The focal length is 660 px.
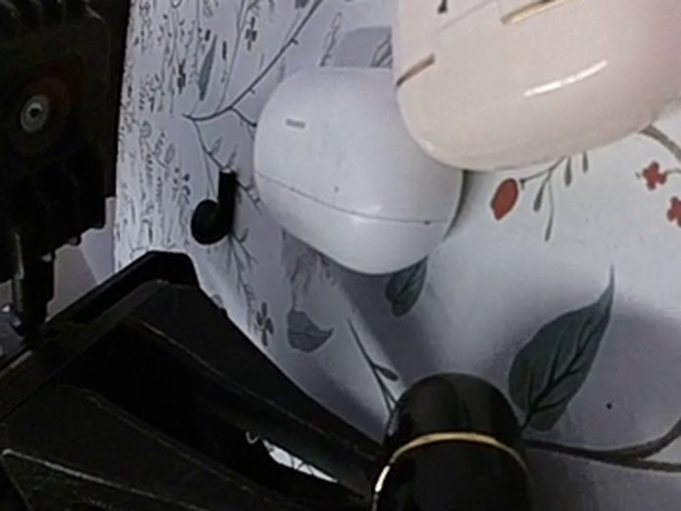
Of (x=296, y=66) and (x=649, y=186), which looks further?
(x=296, y=66)

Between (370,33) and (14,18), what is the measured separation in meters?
0.083

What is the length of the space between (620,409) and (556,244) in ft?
0.092

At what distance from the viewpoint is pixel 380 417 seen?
0.155 metres

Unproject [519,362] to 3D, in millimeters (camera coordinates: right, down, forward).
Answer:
(31, 19, 110)

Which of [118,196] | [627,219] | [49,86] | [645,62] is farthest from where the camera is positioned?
[118,196]

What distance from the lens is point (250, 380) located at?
141 millimetres

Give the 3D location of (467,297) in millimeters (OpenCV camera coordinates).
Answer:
(24, 8, 123)

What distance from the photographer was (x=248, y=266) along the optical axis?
0.234 metres

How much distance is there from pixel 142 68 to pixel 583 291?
1.339ft

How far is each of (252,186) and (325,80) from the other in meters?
0.106

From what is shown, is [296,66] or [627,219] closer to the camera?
[627,219]

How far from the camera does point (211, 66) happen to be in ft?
0.903

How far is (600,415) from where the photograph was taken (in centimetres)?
9.3

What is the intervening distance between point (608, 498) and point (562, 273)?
3.7cm

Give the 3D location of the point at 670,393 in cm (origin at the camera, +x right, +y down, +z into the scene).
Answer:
(4.5, 1.9, 8.2)

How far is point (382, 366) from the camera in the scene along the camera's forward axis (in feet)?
0.503

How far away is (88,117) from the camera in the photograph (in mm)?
125

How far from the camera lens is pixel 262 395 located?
138 mm

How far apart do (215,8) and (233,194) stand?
9.0 centimetres

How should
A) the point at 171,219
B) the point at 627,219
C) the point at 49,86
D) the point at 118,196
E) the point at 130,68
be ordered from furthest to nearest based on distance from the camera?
the point at 118,196 → the point at 130,68 → the point at 171,219 → the point at 49,86 → the point at 627,219

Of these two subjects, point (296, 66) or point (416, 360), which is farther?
point (296, 66)

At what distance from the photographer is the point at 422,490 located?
82 millimetres
